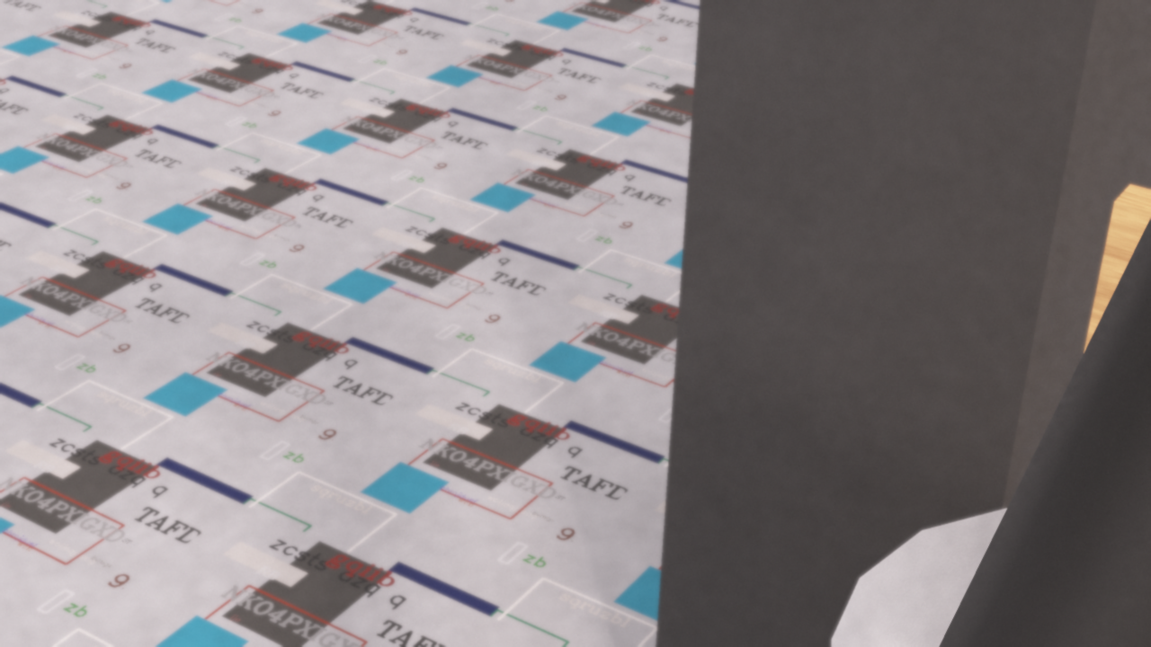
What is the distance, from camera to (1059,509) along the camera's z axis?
0.362 meters

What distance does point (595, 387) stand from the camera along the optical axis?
2.306 metres

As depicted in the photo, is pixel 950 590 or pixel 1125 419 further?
pixel 950 590

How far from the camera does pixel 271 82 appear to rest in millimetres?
3146

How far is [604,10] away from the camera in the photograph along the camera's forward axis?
350.8cm

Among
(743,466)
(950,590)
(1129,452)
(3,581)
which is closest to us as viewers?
(1129,452)

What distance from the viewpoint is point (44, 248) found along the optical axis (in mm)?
2588

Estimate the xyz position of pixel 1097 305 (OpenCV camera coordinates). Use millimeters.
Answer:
(215, -7, 737)

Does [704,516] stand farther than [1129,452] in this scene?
Yes

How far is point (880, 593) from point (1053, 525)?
0.089 m

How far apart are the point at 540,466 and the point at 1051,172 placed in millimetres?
1023

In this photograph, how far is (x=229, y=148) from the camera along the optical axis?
114.25 inches

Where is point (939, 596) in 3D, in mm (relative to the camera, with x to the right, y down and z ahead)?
(87, 65, 425)

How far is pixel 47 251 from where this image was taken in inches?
101.64

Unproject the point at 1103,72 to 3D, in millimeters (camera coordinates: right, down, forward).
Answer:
(367, -175, 1241)

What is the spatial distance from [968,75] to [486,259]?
142.0 centimetres

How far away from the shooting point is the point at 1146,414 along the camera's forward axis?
34.1 centimetres

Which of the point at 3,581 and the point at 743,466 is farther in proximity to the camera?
the point at 3,581

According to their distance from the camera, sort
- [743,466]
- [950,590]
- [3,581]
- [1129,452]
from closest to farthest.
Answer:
[1129,452] → [950,590] → [743,466] → [3,581]

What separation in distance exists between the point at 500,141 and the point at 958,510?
1.676 m

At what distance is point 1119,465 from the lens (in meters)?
0.347

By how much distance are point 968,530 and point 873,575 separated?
0.091 ft

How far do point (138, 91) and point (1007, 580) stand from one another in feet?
9.458
